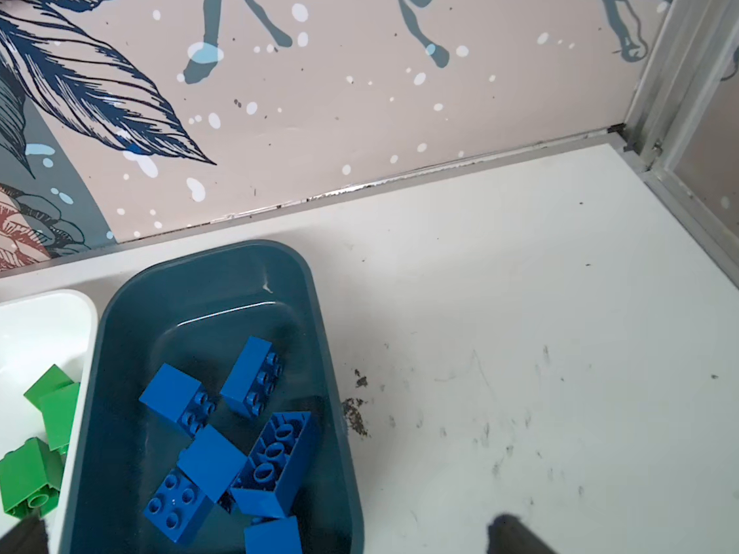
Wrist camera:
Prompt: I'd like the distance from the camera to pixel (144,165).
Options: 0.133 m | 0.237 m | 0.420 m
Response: 0.420 m

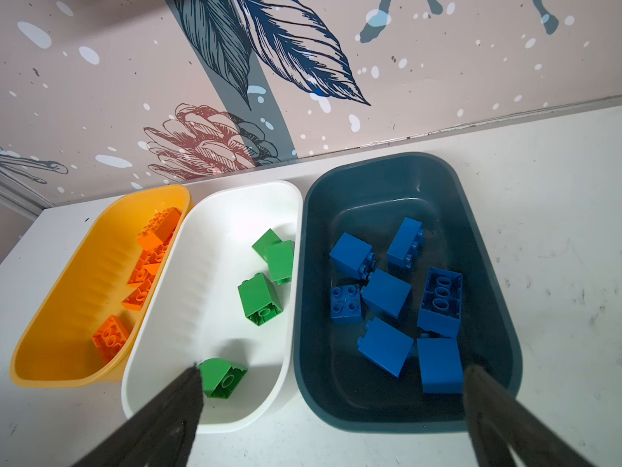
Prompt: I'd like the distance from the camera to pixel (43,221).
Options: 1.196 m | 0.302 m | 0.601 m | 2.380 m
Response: 0.601 m

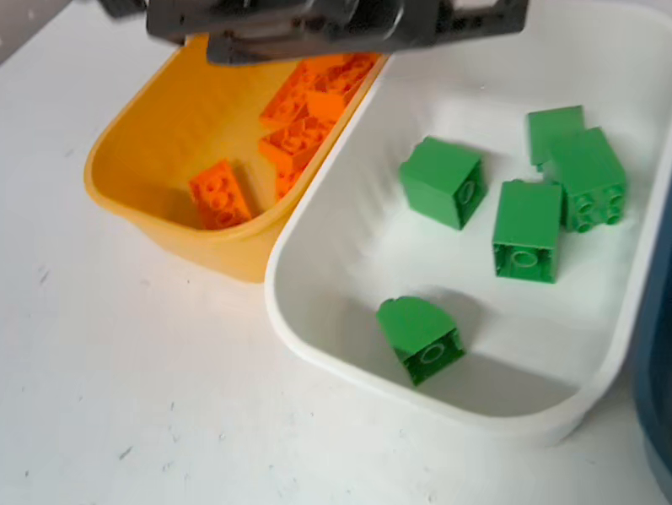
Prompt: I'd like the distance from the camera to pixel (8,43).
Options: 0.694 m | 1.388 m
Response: 0.694 m

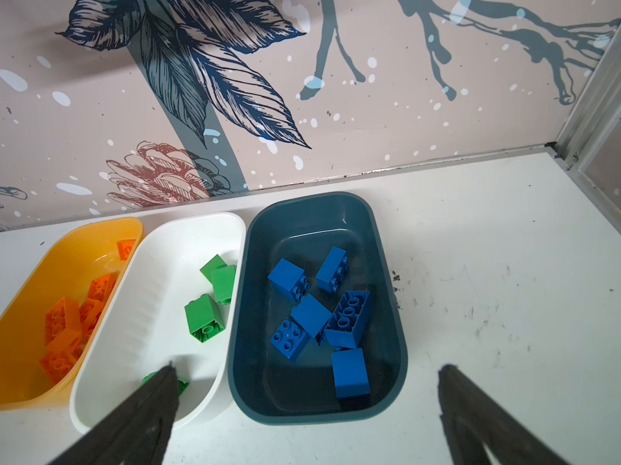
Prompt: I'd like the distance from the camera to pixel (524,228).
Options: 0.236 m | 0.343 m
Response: 0.343 m

